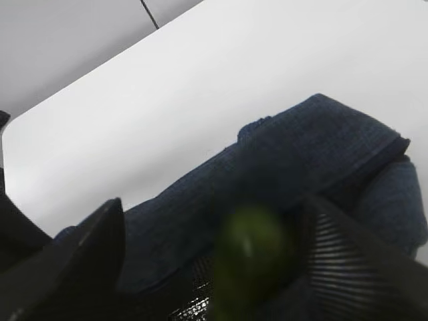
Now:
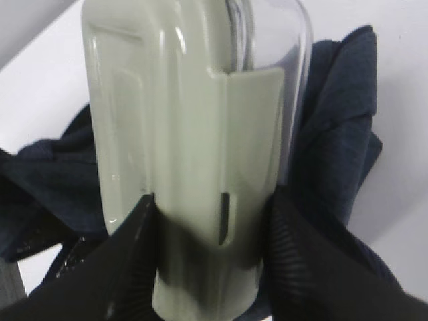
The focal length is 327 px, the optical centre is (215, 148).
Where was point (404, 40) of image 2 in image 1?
out of view
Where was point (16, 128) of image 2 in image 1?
[55, 173]
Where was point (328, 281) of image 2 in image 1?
on the gripper
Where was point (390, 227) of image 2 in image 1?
out of view
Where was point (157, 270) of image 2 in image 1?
on the gripper
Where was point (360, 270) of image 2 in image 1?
on the gripper
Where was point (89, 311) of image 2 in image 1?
on the gripper
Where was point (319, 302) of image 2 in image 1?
on the gripper
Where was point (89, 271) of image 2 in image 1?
on the gripper
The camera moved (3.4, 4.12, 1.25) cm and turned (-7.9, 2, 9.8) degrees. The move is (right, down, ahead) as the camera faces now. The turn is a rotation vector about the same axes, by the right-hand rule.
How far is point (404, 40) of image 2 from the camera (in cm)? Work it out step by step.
In image 1: out of view, so can't triangulate
Depth: about 30.2 cm
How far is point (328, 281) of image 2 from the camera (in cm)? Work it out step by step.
In image 1: it moves with the camera, so can't triangulate
Depth: about 6.8 cm
